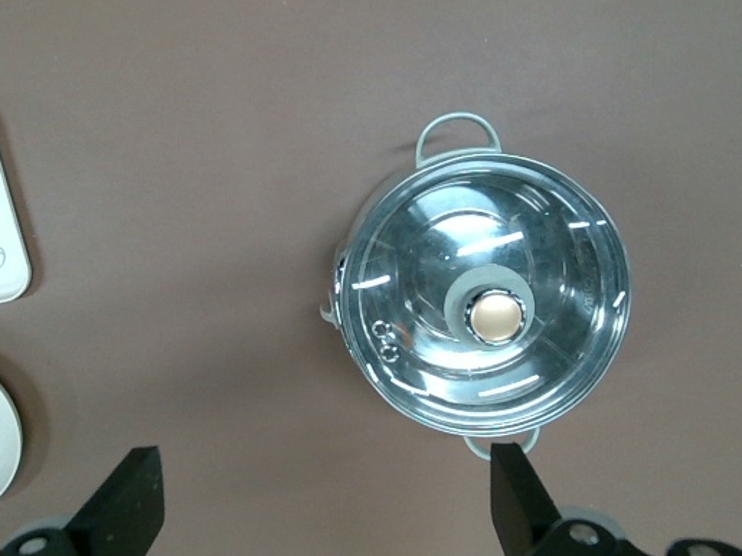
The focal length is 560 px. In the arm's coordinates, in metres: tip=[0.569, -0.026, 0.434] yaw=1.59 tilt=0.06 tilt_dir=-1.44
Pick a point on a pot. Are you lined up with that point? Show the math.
Pot: pixel (480, 300)
Going straight down, the gripper lands at: (372, 271)
Gap right in the picture ~ 0.084 m
Gap up in the picture ~ -0.009 m
Picture right, in the arm's axes = (cos(yaw), sin(yaw)) = (cos(1.59), sin(1.59)) = (-0.019, 1.000)
Picture up, in the arm's axes = (-sin(yaw), cos(yaw)) = (-1.000, -0.019)
Move = gap right * picture right + gap up * picture up = 0.084 * (-0.019, 1.000) + (-0.009) * (-1.000, -0.019) = (0.007, 0.084) m
Target = tip + move = (0.569, -0.026) + (0.007, 0.084) = (0.576, 0.058) m
Distance to move = sqrt(0.007**2 + 0.084**2) = 0.084 m
Lined up (within 0.02 m)? 0.084 >= 0.02, so no
